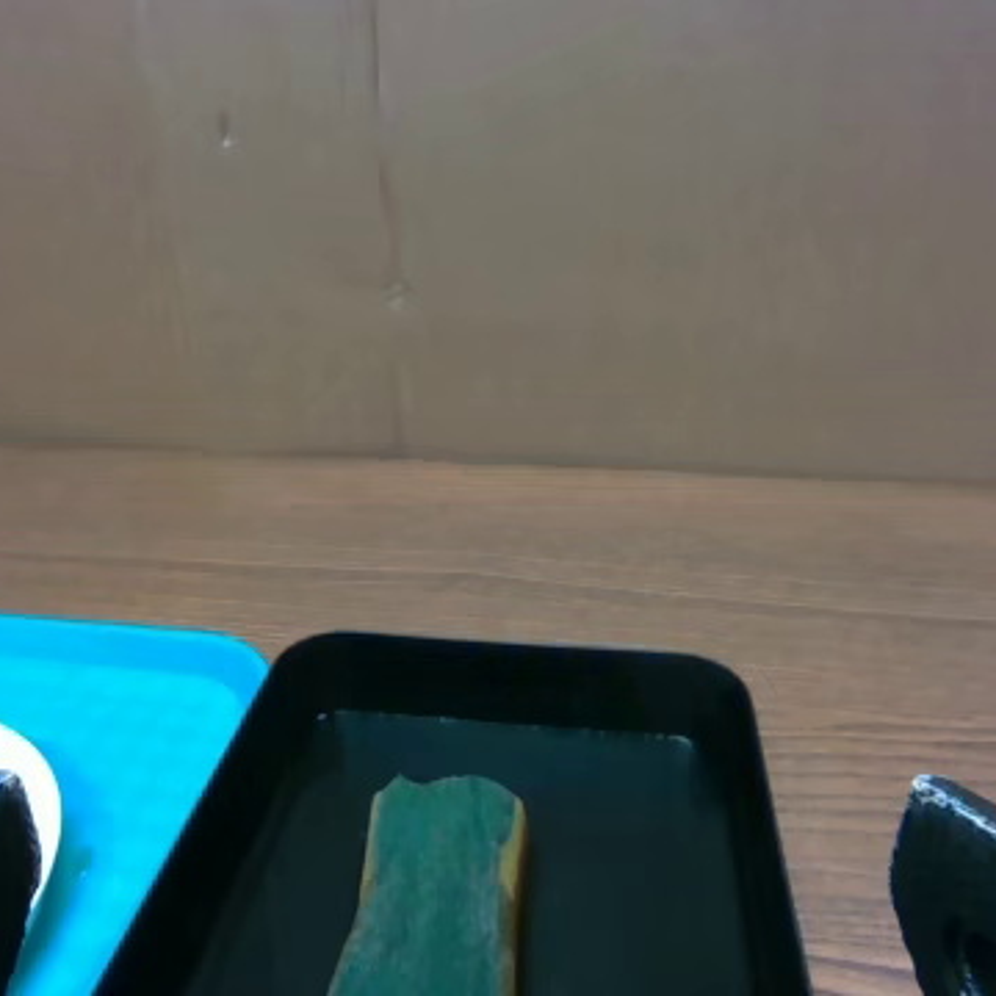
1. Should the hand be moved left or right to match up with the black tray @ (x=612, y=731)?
right
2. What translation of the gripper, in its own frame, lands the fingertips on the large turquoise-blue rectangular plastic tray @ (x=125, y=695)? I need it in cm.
left by 15.4 centimeters, down by 18.2 centimeters and forward by 26.1 centimeters
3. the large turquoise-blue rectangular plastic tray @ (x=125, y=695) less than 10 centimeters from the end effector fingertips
no
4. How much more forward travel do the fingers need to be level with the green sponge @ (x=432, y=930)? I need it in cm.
11.4 centimeters
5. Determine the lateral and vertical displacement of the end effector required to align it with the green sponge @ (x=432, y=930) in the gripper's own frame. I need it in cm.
left by 0.9 centimeters and down by 15.5 centimeters
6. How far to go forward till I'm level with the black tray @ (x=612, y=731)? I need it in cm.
22.5 centimeters
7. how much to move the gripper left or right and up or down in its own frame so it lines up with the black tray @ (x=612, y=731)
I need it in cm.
right by 6.2 centimeters and down by 17.2 centimeters
